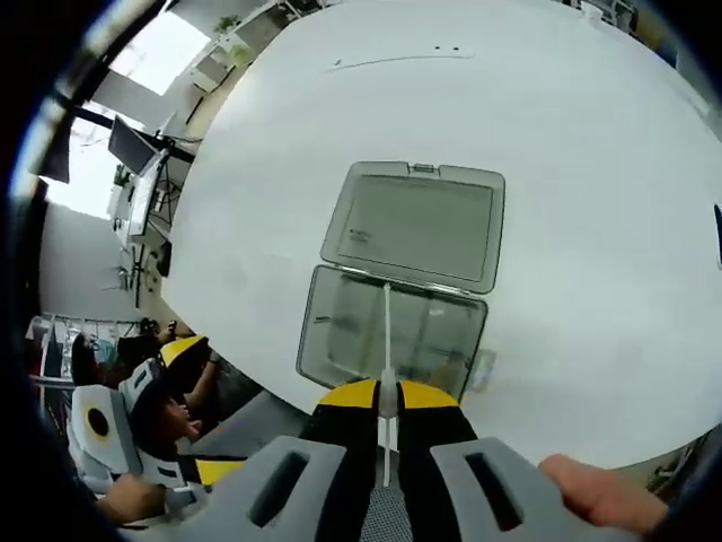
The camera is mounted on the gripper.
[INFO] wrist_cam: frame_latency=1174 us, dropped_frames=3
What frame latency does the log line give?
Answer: 1174 us
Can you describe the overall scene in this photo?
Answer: A gripper with black and yellow fingertips is holding a thin white stick over an open, see-through grey box on a white table. At the lower left, people are sitting near the table beside another grey and yellow device. Bright windows and a monitor can be seen in the room behind.
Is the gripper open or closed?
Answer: The gripper is closed around a thin white stick.
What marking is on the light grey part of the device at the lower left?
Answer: A yellow circle with a dark centre
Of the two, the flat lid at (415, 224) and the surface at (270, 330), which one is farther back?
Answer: The surface at (270, 330) is the farther one.
